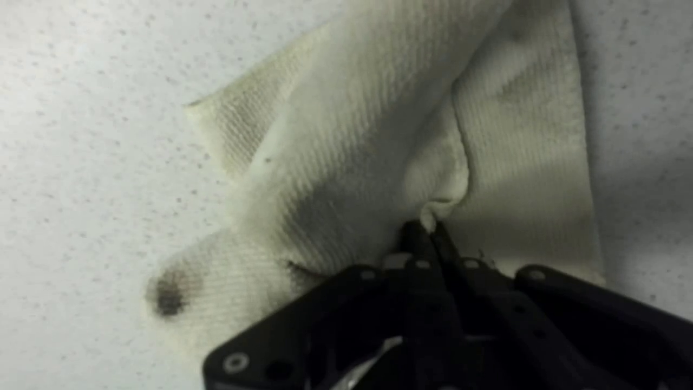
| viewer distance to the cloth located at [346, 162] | 5.3 inches |
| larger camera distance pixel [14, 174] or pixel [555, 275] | pixel [14, 174] |
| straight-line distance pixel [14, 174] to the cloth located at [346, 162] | 6.7 inches |
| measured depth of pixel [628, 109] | 5.4 inches |
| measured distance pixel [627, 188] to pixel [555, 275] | 2.5 inches |
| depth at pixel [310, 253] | 5.4 inches |
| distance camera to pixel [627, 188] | 6.0 inches |
